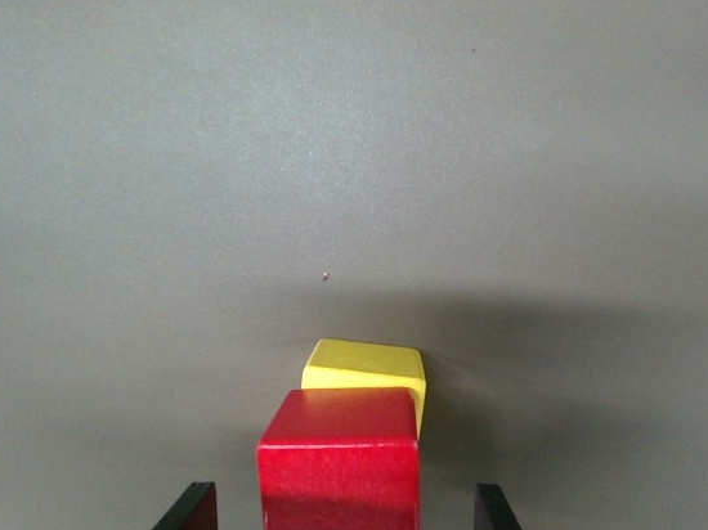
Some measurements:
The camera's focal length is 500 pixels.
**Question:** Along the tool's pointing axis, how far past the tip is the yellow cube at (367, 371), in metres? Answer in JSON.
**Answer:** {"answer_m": 0.04}

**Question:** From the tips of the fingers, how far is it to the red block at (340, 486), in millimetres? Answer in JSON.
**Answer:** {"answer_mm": 16}

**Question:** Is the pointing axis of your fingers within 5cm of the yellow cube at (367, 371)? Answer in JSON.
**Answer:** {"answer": true}

